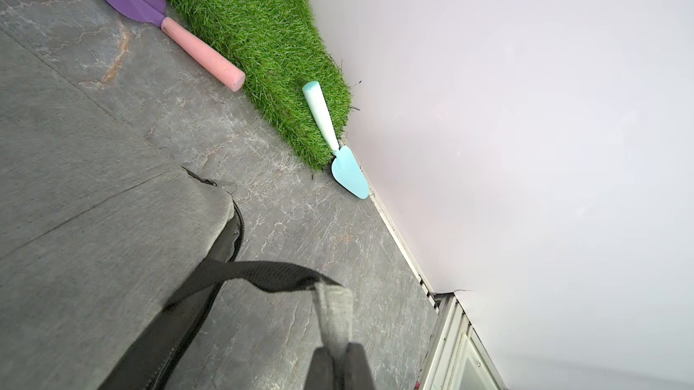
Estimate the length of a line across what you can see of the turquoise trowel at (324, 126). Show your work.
Physical span ≈ 19.0 cm
Endpoints: (304, 85), (359, 198)
Span in the image = √((359 − 304)² + (198 − 85)²) = 126 px
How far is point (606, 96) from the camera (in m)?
0.343
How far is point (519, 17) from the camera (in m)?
0.349
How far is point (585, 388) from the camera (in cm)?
55.9
